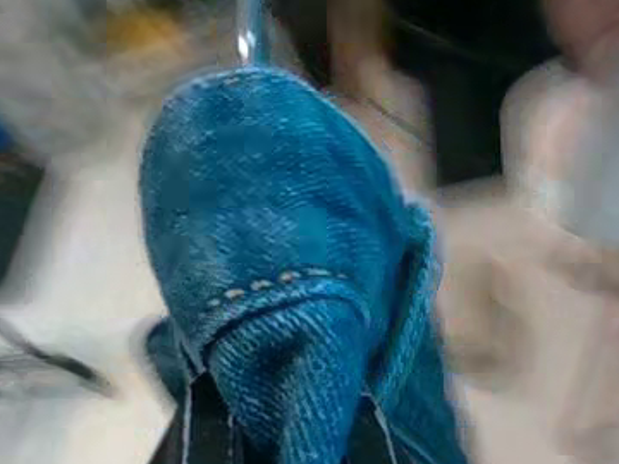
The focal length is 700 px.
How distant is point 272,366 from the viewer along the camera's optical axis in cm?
7.7

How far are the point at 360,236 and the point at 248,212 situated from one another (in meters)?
0.016

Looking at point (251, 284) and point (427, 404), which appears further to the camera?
point (427, 404)

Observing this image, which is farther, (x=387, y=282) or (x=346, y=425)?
(x=387, y=282)

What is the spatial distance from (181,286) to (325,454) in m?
0.030

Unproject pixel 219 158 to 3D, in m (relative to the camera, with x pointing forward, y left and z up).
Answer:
(0.097, 0.013, 0.010)

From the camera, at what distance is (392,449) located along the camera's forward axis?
3.04 inches

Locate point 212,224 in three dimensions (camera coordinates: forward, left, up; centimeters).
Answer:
(9.1, 1.3, 0.1)

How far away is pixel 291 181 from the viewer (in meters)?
0.094

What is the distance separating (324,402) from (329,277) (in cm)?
1.7

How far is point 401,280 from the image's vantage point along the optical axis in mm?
112

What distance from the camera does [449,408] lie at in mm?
126

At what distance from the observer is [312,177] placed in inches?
3.74

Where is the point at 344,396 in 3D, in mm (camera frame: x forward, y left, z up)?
(75, -4, -18)

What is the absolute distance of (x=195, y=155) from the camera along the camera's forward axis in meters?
0.099

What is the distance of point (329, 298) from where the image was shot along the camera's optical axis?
3.22 inches

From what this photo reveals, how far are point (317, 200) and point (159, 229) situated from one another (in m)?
0.023

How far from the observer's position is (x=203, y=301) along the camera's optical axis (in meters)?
0.084

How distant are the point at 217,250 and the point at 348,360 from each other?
0.074 feet

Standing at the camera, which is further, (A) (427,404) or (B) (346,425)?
(A) (427,404)

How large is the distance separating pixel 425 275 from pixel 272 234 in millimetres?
39
